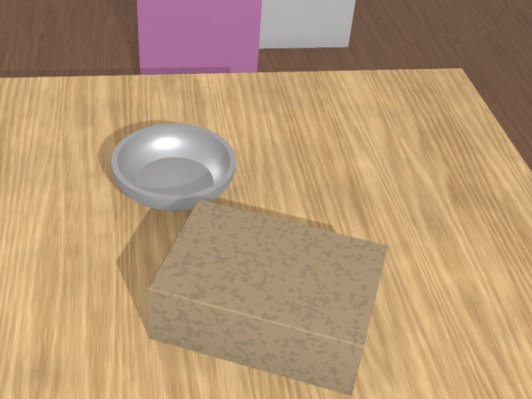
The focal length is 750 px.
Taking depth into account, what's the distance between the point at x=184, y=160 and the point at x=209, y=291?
Approx. 19.1 cm.
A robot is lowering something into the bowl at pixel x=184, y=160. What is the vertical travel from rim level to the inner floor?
Approx. 2.2 cm.
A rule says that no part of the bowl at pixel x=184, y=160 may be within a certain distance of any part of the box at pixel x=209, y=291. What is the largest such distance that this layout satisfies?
Approx. 2.6 cm.
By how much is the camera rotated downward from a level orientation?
Approx. 40 deg.
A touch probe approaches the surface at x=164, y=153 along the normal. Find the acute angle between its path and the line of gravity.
Approx. 36 deg.
